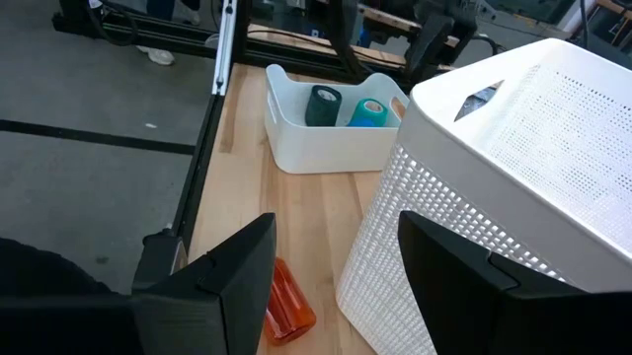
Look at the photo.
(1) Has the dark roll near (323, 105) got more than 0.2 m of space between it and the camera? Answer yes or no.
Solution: yes
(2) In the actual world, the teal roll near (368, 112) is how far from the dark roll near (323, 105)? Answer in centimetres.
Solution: 6.3 cm or so.
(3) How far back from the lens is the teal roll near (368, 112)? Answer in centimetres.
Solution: The teal roll near (368, 112) sits about 44.2 cm away.
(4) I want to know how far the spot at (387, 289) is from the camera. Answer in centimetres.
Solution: Depth: 22.8 cm.
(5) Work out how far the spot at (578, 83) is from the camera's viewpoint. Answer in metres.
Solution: Somewhere near 0.326 m.
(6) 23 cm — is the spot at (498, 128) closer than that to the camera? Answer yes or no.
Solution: no
